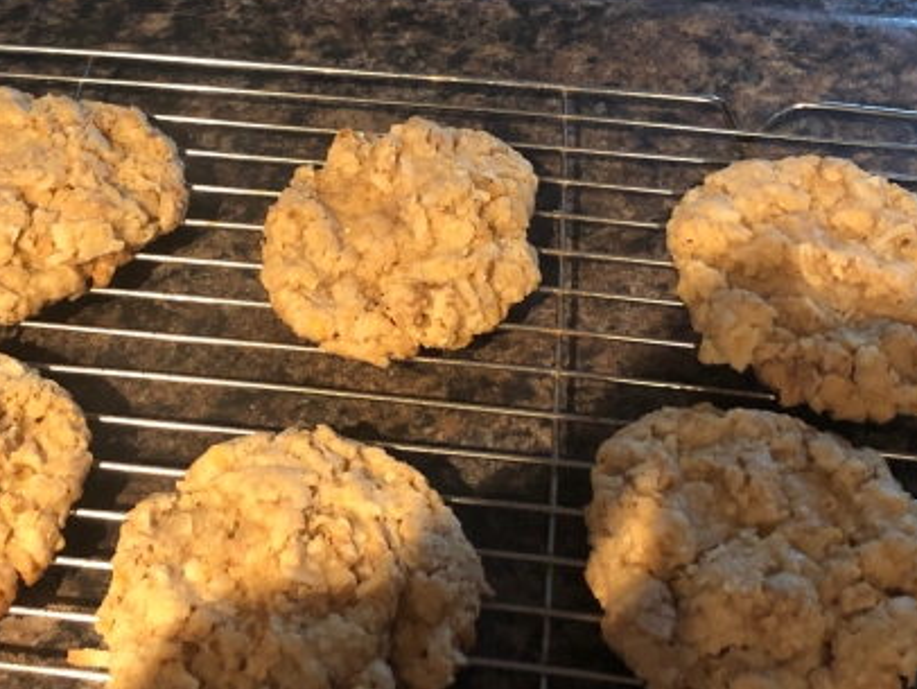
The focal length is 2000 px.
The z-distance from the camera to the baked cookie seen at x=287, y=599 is 0.40 m.
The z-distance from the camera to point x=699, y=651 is 0.40 m.
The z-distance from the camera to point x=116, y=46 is 0.52 m.
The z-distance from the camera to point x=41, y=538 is 0.42 m.
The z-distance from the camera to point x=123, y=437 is 0.45 m.
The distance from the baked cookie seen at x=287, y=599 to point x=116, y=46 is 0.18 m.
